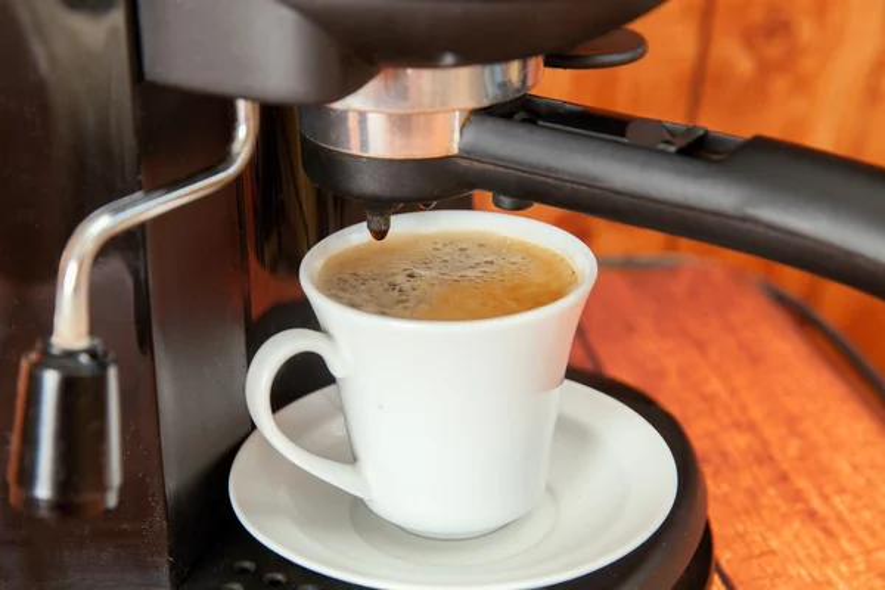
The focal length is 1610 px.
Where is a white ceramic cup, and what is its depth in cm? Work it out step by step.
Pixel: (435, 391)
Endpoints: (309, 471), (595, 279)
Apparent size = √((595 - 309)² + (471 - 279)²) = 344 px
Real size ≈ 9.4 cm
Depth = focal length × real size / apparent size = 1610 × 9.4 / 344 = 44.0 cm
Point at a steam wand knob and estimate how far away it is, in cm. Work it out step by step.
Pixel: (67, 432)
Endpoints: (61, 515), (70, 350)
Apparent size = √((70 - 61)² + (515 - 350)²) = 165 px
Real size ≈ 3.8 cm
Depth = focal length × real size / apparent size = 1610 × 3.8 / 165 = 37.1 cm
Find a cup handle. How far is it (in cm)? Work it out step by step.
Pixel: (264, 412)
Endpoints: (273, 337), (347, 491)
Apparent size = √((347 - 273)² + (491 - 337)²) = 171 px
Real size ≈ 4.7 cm
Depth = focal length × real size / apparent size = 1610 × 4.7 / 171 = 44.3 cm
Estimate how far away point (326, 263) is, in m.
0.467
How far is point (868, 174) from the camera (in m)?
0.367
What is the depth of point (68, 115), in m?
0.392
